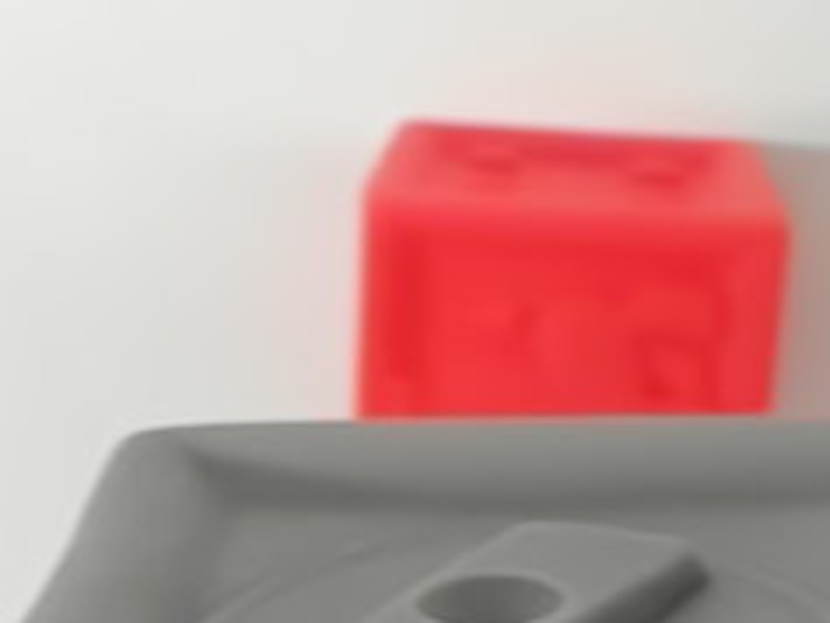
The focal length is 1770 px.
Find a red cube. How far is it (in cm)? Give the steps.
Position in the image: (551, 271)
Edge pixels: (366, 267), (783, 283)
Apparent size = √((783 − 366)² + (283 − 267)²) = 417 px
Real size ≈ 5.3 cm
Distance from the camera = focal length × real size / apparent size = 1770 × 5.3 / 417 = 22.5 cm
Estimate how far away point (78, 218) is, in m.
0.275
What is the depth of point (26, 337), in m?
0.281
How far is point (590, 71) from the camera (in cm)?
26.9
